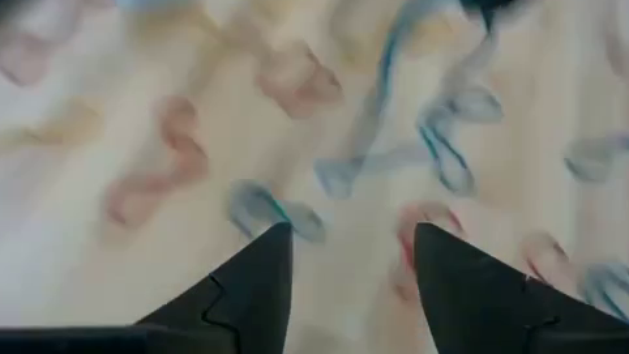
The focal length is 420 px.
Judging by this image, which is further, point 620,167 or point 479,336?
point 620,167

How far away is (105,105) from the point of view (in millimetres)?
383

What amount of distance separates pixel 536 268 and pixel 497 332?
286 mm

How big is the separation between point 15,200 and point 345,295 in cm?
26.6

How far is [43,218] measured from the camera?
0.323m

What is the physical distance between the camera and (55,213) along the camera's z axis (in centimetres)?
32.6

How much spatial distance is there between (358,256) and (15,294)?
24.2 centimetres

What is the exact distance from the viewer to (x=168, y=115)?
0.379 metres

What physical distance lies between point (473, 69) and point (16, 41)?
1.518 feet

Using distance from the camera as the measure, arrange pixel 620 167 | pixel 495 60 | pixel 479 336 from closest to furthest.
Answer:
pixel 479 336, pixel 620 167, pixel 495 60

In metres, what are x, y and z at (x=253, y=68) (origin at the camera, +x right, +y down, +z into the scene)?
(-0.060, -0.106, 0.412)

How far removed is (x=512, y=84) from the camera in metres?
0.414

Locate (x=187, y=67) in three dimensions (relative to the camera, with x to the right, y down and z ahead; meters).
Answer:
(-0.124, -0.107, 0.410)

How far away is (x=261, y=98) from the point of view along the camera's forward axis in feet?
1.291

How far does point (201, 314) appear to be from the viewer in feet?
0.201

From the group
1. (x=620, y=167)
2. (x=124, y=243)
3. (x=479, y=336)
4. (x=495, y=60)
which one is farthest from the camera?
(x=495, y=60)

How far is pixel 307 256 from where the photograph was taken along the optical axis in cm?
31.5

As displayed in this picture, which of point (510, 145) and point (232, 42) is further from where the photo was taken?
point (232, 42)

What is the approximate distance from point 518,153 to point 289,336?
0.819ft

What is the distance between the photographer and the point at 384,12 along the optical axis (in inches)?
18.32

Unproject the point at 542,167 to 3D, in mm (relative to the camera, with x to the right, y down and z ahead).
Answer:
(197, -8, 363)

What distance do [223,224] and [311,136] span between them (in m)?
0.108
